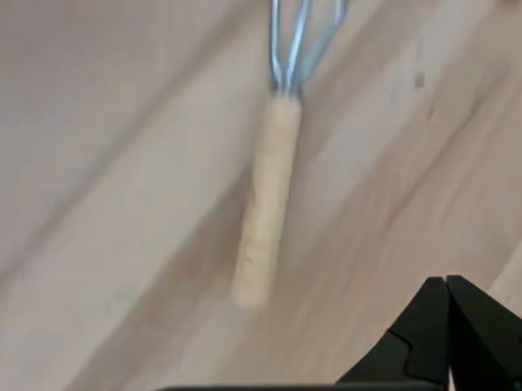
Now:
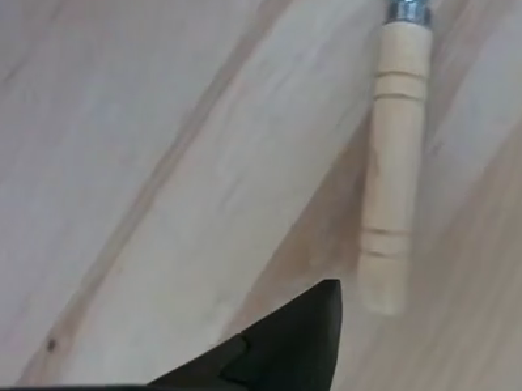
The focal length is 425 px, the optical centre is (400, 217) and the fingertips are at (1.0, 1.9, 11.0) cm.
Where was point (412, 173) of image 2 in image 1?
[281, 205]
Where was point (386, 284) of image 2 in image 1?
[255, 282]
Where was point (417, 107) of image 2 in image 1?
[288, 160]
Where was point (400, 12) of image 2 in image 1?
[279, 93]
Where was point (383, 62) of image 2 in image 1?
[264, 127]
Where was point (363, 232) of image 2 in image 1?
[241, 245]
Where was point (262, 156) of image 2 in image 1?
[162, 188]
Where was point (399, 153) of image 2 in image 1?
[272, 191]
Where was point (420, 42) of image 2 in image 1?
[293, 115]
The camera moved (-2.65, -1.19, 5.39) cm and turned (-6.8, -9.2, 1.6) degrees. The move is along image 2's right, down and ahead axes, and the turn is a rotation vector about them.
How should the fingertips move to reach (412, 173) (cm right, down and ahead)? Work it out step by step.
Same point in image 1: (281, 205)
Lens distortion: small
Corrected for the turn = (281, 205) rotated by (6.8, 9.2, -1.6) degrees = (350, 158)
Shift in x = 350 - 412 = -62 px
Pixels from centre = 350 - 400 = -50 px
Depth = (focal length * move right - pixels from centre * move ahead) / shift = (425 * (-2.65) - (-50) * 5.39) / (-62) = (-1126.25 - (-269.5)) / (-62) = -856.75 / (-62) = 13.8 cm
Right of the camera = (x - centre x) * depth / focal length = (412 - 400) * 13.8 / 425 = 0.4 cm
Down from the camera = (y - centre y) * depth / focal length = (173 - 217) * 13.8 / 425 = -1.4 cm
From the fingertips = (right, down, depth) - fingertips = (0.4, -1.4, 13.8) - (1.0, 1.9, 11.0) = (-0.6, -3.3, 2.8) cm
Is that point where the fingertips would close? no
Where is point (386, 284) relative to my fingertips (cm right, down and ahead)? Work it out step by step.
Same point in image 1: (255, 282)
Lens distortion: small
Corrected for the turn = (255, 282) rotated by (6.8, 9.2, -1.6) degrees = (330, 232)
Shift in x = 330 - 386 = -56 px
Pixels from centre = 330 - 400 = -70 px
Depth = (focal length * move right - pixels from centre * move ahead) / shift = (425 * (-2.65) - (-70) * 5.39) / (-56) = (-1126.25 - (-377.3)) / (-56) = -748.95 / (-56) = 13.4 cm
Right of the camera = (x - centre x) * depth / focal length = (386 - 400) * 13.4 / 425 = -0.4 cm
Down from the camera = (y - centre y) * depth / focal length = (284 - 217) * 13.4 / 425 = 2.1 cm
From the fingertips = (right, down, depth) - fingertips = (-0.4, 2.1, 13.4) - (1.0, 1.9, 11.0) = (-1.4, 0.2, 2.4) cm
Is that point where the fingertips would close? no
